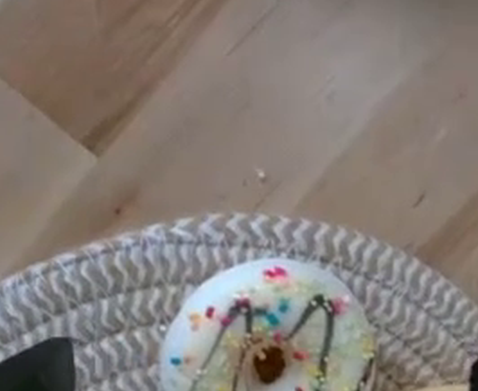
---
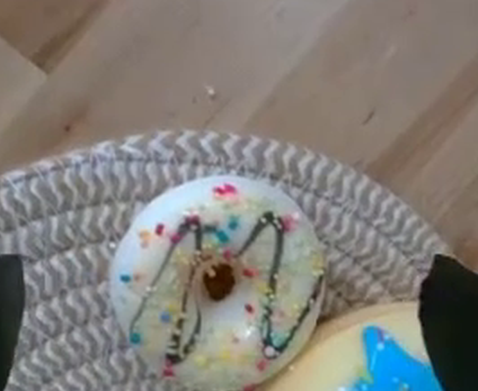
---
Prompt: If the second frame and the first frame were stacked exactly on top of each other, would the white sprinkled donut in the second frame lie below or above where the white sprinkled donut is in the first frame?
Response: above

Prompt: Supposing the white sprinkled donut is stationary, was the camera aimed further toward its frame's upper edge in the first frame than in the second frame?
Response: yes

